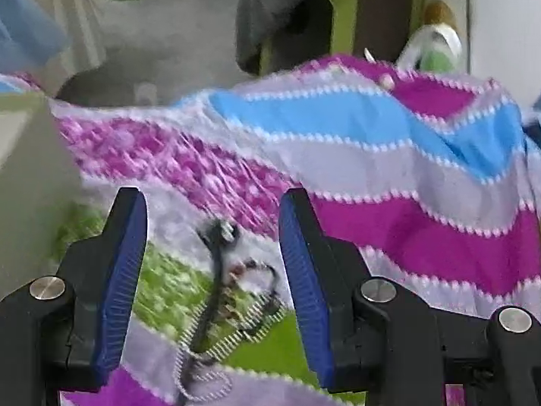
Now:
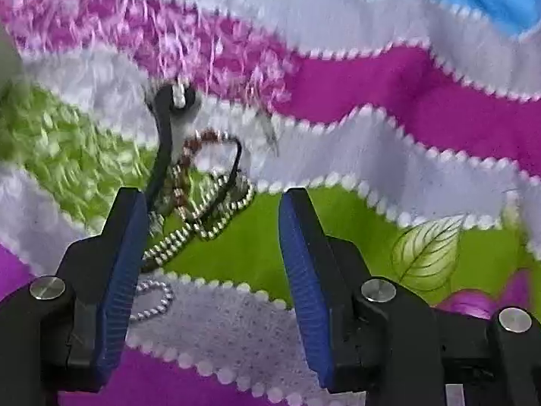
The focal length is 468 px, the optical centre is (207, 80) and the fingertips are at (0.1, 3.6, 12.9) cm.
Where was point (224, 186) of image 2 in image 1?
[264, 304]
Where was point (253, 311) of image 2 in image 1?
[295, 392]
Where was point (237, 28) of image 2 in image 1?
[270, 174]
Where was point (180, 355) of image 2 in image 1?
out of view
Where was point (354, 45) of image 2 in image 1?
[361, 192]
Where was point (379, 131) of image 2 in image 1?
[379, 263]
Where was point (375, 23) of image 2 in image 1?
[377, 173]
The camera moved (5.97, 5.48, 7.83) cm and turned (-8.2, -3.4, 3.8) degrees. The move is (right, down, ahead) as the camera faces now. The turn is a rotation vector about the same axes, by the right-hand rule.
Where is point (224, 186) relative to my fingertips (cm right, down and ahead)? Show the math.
Match in image 1: (264, 304)
Lens distortion: too large to triangulate
Depth: about 24.1 cm
Right of the camera = (x - centre x) * depth / focal length = (224 - 207) * 24.1 / 468 = 0.9 cm
Down from the camera = (y - centre y) * depth / focal length = (186 - 80) * 24.1 / 468 = 5.5 cm
Offset = (right, down, depth) - fingertips = (0.9, 5.5, 24.1) - (0.1, 3.6, 12.9) = (0.8, 1.9, 11.2) cm
Would closing now pinch that exact spot? no
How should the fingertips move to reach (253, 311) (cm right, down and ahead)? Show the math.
Match in image 1: (295, 392)
Lens distortion: too large to triangulate
Depth: about 17.7 cm
Right of the camera: about 1.9 cm
Down from the camera: about 9.6 cm
Offset = (right, down, depth) - fingertips = (1.9, 9.6, 17.7) - (0.1, 3.6, 12.9) = (1.8, 6.0, 4.8) cm
Would closing now pinch that exact spot? no
